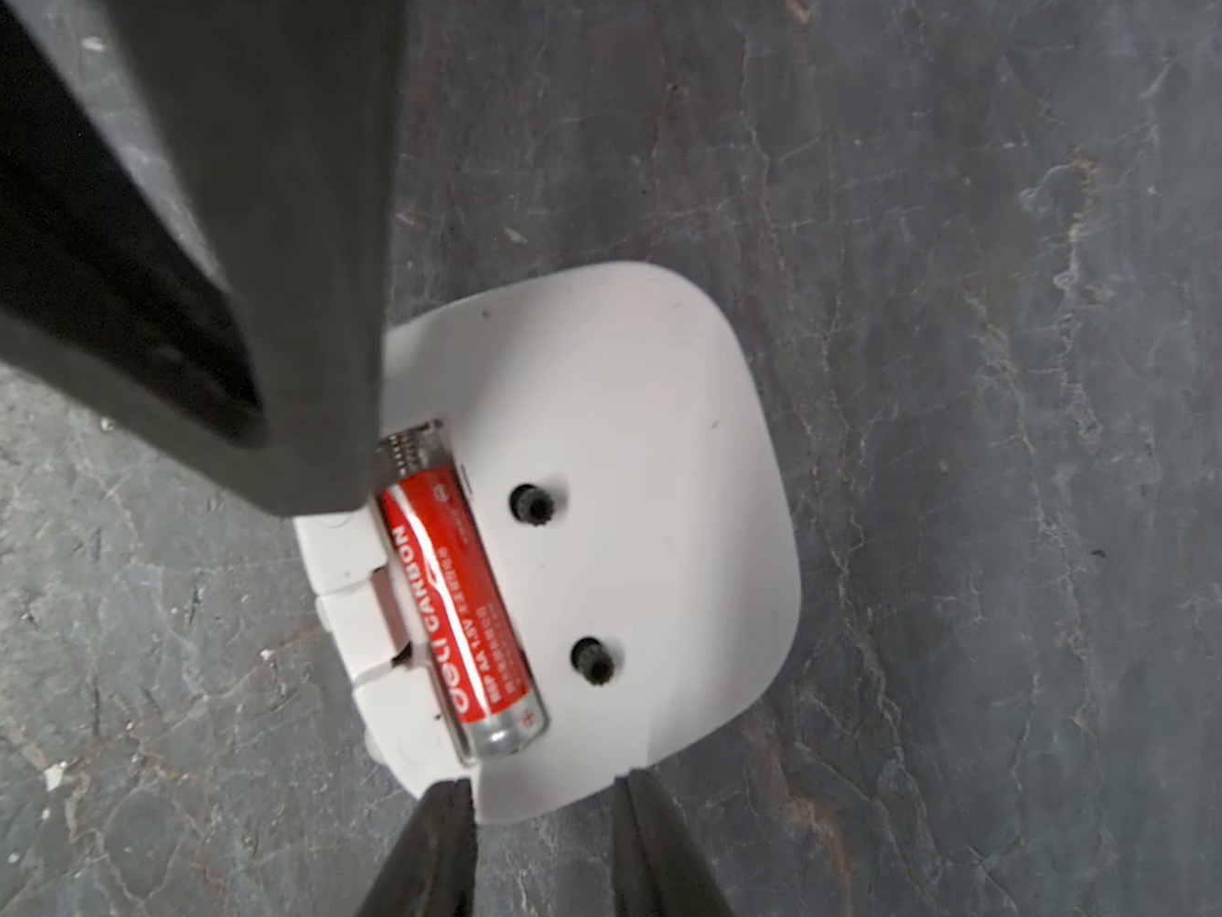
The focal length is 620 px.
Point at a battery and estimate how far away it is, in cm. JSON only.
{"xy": [475, 651], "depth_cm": 11.6}
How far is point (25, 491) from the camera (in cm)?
12.6
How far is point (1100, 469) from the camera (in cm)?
18.8
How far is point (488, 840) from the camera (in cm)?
15.3
